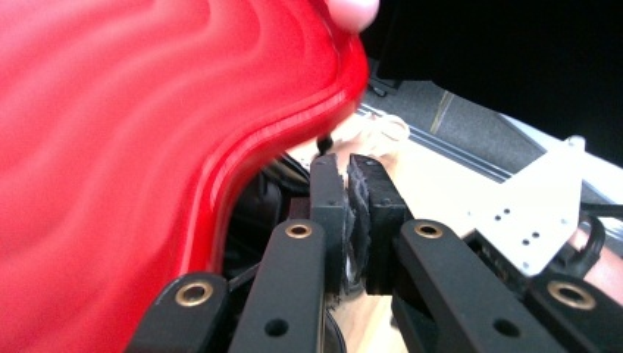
Determine whether the spot at pixel [25, 181] is positioned farther from the camera than the spot at pixel [525, 46].
A) Yes
B) No
Answer: B)
Find which of the spot at pixel [93, 174] and the spot at pixel [331, 236] lies farther from the camera.
A) the spot at pixel [331, 236]
B) the spot at pixel [93, 174]
Answer: B)
Work out how far the spot at pixel [212, 84] is from the camera's viewpoint.
A) 11.2 centimeters
B) 16.3 centimeters
Answer: B)
The spot at pixel [306, 236] — depth?
A) 10.4 centimeters
B) 15.5 centimeters
C) 7.1 centimeters
D) 4.8 centimeters
Answer: C)
What's the distance from my viewpoint to the spot at pixel [162, 253]?
A) 13.0 centimeters
B) 21.6 centimeters
Answer: A)
Say how far the spot at pixel [525, 46] is from the spot at pixel [162, 253].
A) 63.2 centimeters
B) 133.9 centimeters
Answer: B)
What's the straight distance from the spot at pixel [93, 174] over to the spot at pixel [331, 236]?
A) 5.8 centimeters
B) 10.5 centimeters
Answer: B)
